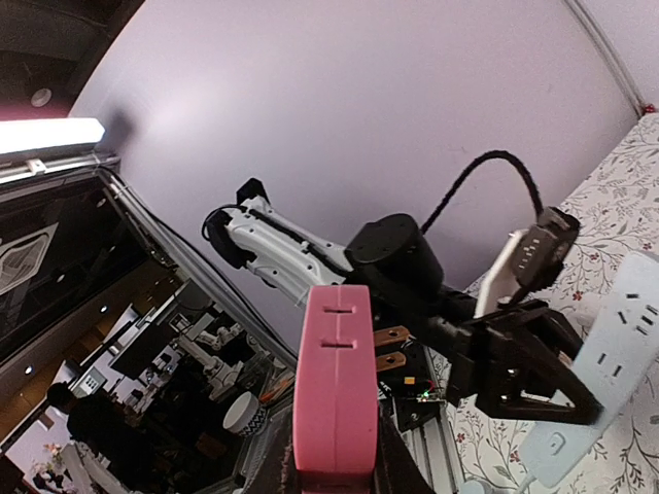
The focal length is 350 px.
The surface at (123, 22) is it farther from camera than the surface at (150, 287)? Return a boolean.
False
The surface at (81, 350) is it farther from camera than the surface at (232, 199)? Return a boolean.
True
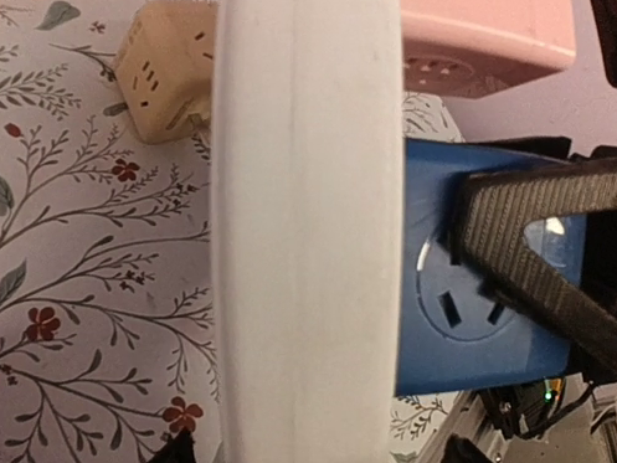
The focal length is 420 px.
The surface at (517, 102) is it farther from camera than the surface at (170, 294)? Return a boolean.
True
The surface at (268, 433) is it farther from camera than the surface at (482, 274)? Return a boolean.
False
